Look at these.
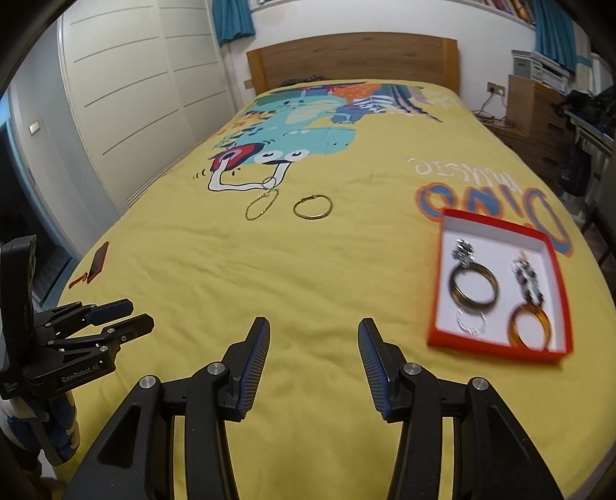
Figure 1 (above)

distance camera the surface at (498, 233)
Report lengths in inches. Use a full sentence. In camera coordinates, the surface at (498, 233) has a depth of 11.4 in.
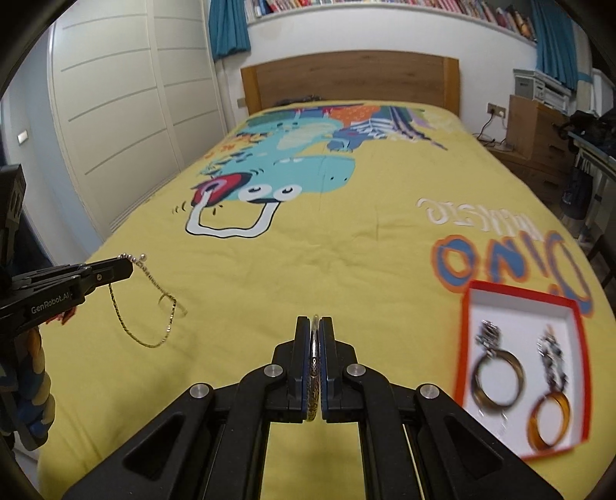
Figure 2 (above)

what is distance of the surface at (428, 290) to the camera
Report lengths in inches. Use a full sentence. The range from the camera to the surface at (428, 290) is 11.1 in.
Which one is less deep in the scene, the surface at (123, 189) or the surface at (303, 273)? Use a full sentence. Comparing the surface at (123, 189) with the surface at (303, 273), the nearer to the camera is the surface at (303, 273).
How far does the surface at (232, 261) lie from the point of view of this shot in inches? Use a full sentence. In camera coordinates, the surface at (232, 261) has a depth of 14.8 in.
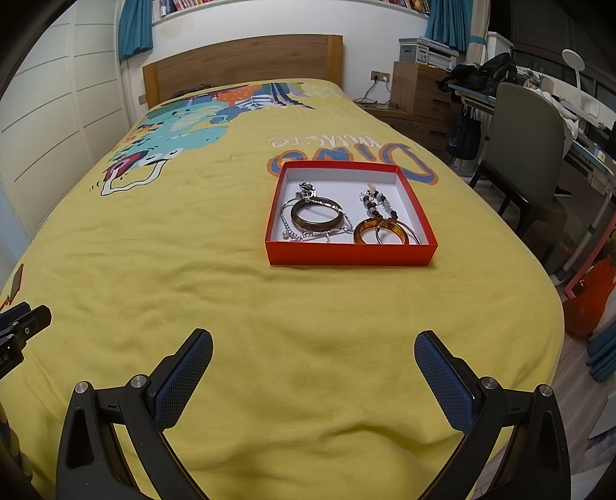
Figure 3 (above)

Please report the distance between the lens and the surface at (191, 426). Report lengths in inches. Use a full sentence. The distance from the camera to the surface at (191, 426) is 5.8 in.
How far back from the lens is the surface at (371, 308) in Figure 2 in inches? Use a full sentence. The camera sees the surface at (371, 308) in Figure 2 at a depth of 10.9 in.
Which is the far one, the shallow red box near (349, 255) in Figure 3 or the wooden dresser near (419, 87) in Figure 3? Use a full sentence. Of the shallow red box near (349, 255) in Figure 3 and the wooden dresser near (419, 87) in Figure 3, the one with the larger depth is the wooden dresser.
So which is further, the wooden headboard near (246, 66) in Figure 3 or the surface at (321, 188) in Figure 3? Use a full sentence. Of the wooden headboard near (246, 66) in Figure 3 and the surface at (321, 188) in Figure 3, the camera is farther from the wooden headboard near (246, 66) in Figure 3.
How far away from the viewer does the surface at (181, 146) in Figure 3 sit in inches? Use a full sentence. The range from the camera to the surface at (181, 146) in Figure 3 is 23.5 in.
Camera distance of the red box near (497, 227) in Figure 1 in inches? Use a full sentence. Along the camera's viewing axis, the red box near (497, 227) in Figure 1 is 11.2 in out.
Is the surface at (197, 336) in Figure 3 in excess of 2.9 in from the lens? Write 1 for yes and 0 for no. 1
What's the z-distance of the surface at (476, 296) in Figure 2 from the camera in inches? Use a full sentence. The camera is separated from the surface at (476, 296) in Figure 2 by 9.8 in.
